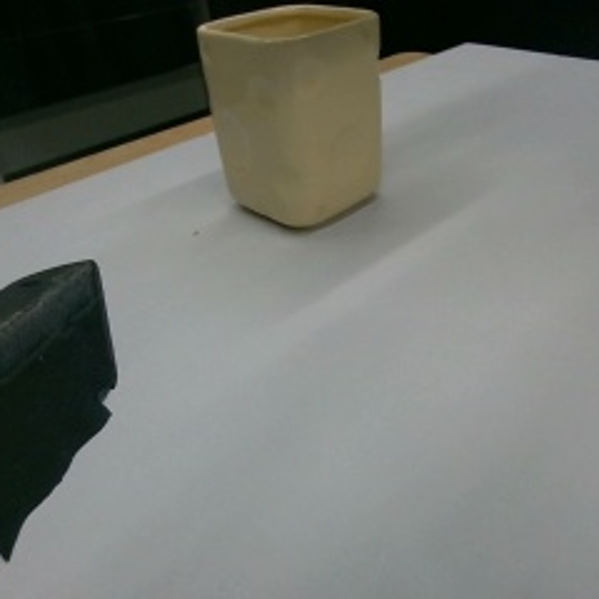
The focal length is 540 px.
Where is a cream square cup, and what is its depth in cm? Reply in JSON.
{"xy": [288, 56], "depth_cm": 26.6}
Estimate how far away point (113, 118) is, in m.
1.720
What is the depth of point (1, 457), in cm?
6.3
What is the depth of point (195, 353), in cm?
24.9
